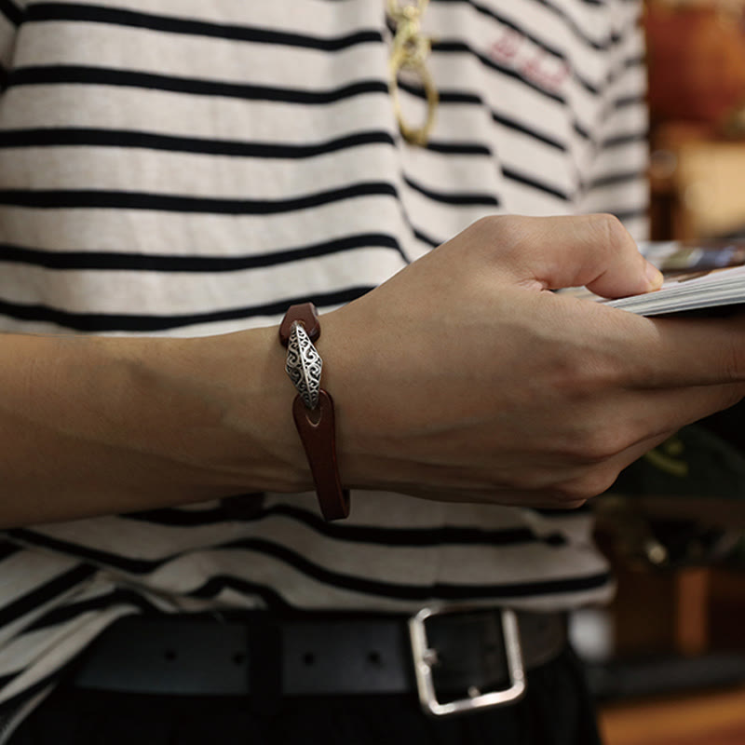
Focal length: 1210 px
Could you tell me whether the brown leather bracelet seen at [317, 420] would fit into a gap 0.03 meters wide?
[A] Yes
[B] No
A
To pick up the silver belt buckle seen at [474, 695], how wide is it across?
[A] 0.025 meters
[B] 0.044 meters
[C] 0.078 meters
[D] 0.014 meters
B
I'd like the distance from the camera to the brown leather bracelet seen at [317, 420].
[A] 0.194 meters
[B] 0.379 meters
B
